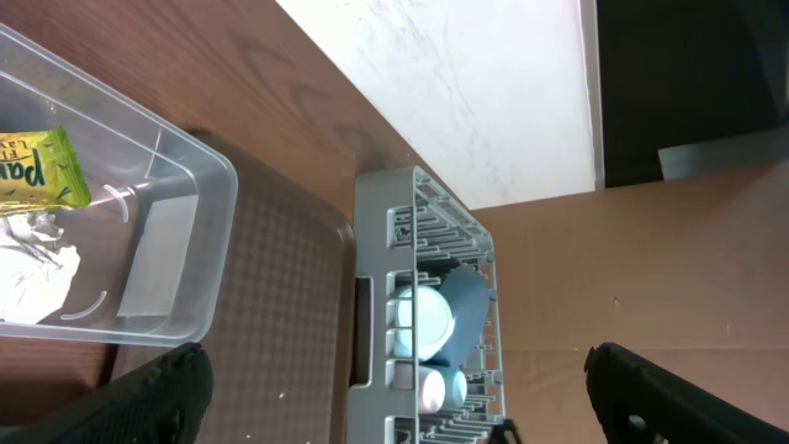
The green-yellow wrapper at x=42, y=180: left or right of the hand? To reach the green-yellow wrapper at x=42, y=180, the hand has to go left.
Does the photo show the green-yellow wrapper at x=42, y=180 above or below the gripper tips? In the photo, the green-yellow wrapper at x=42, y=180 is above the gripper tips.
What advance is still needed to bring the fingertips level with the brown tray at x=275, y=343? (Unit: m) For the fingertips to be even with the brown tray at x=275, y=343, the arm must advance 0.26 m.
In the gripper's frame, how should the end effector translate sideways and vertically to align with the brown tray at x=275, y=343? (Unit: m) The sideways and vertical offset from the gripper's axis to the brown tray at x=275, y=343 is 0.13 m to the left and 0.24 m down.
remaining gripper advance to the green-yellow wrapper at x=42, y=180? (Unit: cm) Moving straight along its axis, the tool tip reaches the level of the green-yellow wrapper at x=42, y=180 after 14 cm.
